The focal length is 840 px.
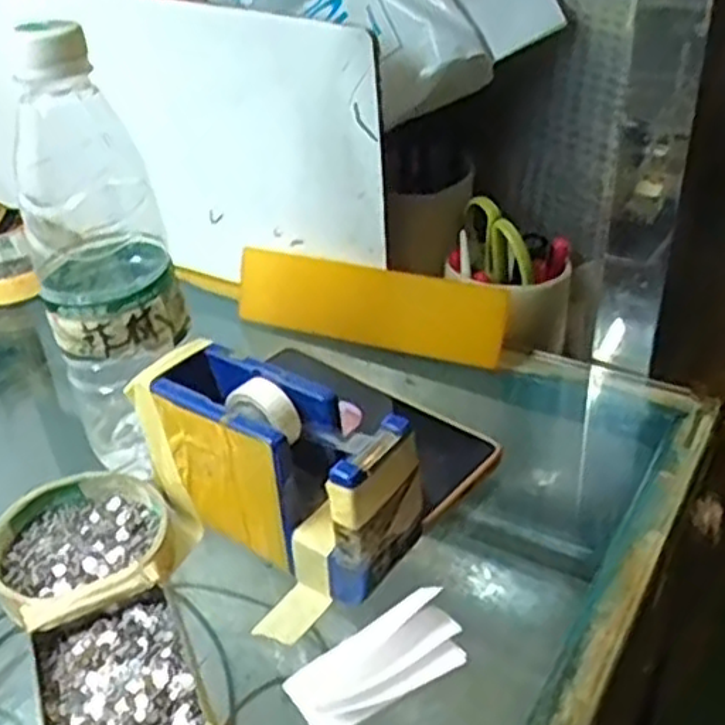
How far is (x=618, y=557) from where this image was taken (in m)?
0.40

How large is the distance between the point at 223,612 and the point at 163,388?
0.25 meters

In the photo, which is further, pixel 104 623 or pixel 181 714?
pixel 104 623

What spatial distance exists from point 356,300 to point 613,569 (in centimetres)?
23.6

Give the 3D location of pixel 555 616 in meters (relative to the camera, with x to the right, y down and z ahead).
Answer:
(0.132, 0.173, 0.571)

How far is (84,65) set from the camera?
1.192 ft

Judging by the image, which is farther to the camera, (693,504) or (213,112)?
(213,112)

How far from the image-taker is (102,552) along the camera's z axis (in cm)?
39.9

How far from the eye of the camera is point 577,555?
60.5 cm

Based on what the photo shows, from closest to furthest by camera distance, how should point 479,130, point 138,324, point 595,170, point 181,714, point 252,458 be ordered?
point 181,714 → point 252,458 → point 138,324 → point 595,170 → point 479,130

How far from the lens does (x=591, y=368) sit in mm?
528

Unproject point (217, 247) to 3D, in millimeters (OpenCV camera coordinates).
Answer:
(-109, -87, 635)

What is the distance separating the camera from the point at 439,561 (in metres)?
0.62

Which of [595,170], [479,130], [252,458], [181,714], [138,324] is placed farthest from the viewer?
[479,130]

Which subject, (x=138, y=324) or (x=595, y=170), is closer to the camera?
(x=138, y=324)

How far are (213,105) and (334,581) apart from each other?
336 mm

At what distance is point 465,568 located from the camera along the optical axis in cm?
61.5

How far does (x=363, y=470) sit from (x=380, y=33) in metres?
0.30

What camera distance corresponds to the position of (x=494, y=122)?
1.997ft

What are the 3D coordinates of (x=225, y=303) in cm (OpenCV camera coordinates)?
(-10.2, -4.4, 62.9)

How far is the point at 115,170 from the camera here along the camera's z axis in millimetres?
415

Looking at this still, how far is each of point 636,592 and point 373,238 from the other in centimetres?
26.9

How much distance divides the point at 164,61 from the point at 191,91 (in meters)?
0.03
